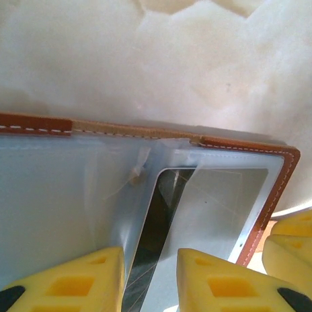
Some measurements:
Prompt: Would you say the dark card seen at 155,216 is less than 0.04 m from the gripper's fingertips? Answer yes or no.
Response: Yes.

